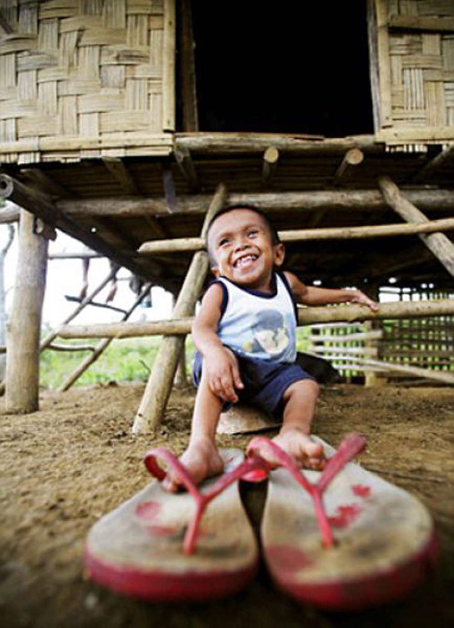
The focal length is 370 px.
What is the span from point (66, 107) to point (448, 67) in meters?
2.72

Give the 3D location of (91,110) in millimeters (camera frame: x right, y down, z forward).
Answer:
(-955, -1429, 2605)

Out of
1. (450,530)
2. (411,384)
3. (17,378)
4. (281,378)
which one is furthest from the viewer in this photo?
(411,384)

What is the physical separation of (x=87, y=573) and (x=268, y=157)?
2.52m

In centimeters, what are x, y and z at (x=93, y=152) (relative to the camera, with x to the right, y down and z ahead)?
(-92, -111, 256)

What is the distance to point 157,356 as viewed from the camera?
223 centimetres

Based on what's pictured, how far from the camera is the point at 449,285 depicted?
6969 mm

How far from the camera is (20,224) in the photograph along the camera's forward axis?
329cm

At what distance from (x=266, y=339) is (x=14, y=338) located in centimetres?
235

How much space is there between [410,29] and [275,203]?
4.84 ft

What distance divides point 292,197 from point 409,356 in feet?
16.5

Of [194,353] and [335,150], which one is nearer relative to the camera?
[194,353]

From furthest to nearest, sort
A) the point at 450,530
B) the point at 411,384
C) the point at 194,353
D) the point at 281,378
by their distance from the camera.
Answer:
the point at 411,384 > the point at 194,353 > the point at 281,378 > the point at 450,530

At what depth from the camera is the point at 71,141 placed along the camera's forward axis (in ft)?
8.41

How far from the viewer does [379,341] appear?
6.75m

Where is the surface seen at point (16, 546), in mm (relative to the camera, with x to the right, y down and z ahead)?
(-442, 488, 779)

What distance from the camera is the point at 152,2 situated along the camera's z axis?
2.61 m

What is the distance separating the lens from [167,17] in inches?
102

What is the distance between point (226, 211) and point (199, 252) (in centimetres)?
68

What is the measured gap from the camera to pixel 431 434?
72.9 inches

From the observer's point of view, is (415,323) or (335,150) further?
(415,323)

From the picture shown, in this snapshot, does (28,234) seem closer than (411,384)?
Yes

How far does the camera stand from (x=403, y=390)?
14.8 feet
